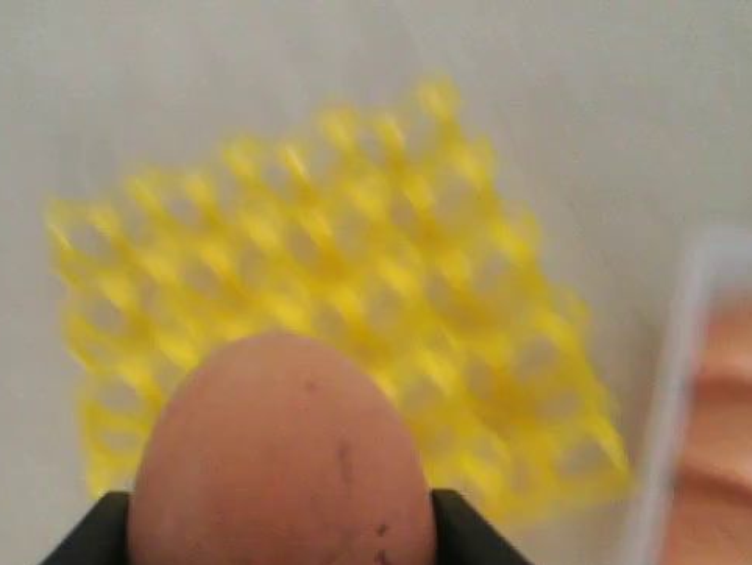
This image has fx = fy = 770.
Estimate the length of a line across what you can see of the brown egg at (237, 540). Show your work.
Physical size ≈ 3.9 cm
Opposite edges: (128, 540), (434, 540)
Size in pixels = 434 - 128 = 306 px
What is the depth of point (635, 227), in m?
0.386
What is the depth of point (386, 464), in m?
0.096
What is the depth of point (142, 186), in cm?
45.6
